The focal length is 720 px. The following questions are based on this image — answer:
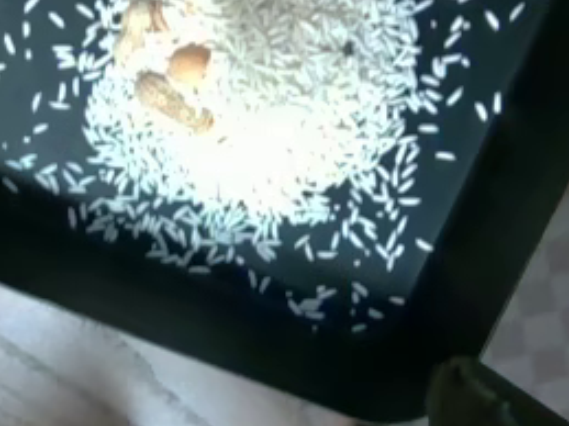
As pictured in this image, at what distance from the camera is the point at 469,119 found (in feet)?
0.773

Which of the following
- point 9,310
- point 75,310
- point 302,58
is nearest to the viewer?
point 75,310

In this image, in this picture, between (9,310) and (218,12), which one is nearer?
(218,12)

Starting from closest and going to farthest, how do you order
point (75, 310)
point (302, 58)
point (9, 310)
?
point (75, 310)
point (302, 58)
point (9, 310)

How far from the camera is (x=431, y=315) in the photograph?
0.244m

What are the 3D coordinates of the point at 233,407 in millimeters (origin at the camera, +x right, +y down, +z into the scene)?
(-19, 68, 260)

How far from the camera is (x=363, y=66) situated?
0.737 ft

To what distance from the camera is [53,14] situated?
0.700 ft

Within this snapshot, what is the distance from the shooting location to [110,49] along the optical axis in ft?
0.713

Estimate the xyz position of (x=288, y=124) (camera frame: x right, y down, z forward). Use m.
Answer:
(0.001, -0.028, 0.227)

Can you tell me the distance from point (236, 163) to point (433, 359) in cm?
8.7

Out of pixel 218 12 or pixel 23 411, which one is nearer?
pixel 218 12

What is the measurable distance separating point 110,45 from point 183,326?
90 millimetres

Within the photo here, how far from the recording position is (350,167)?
236 millimetres

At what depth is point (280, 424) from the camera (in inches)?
10.35

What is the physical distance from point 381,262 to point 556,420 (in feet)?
0.558

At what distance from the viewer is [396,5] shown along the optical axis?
0.730ft

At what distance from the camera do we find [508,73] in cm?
23.3

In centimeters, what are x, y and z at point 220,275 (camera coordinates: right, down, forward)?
(-2.2, 2.1, 24.2)

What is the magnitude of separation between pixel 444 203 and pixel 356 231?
0.030m

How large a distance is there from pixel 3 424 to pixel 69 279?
7.9 centimetres

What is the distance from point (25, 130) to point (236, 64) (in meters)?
0.072

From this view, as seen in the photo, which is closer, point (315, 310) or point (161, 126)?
point (161, 126)
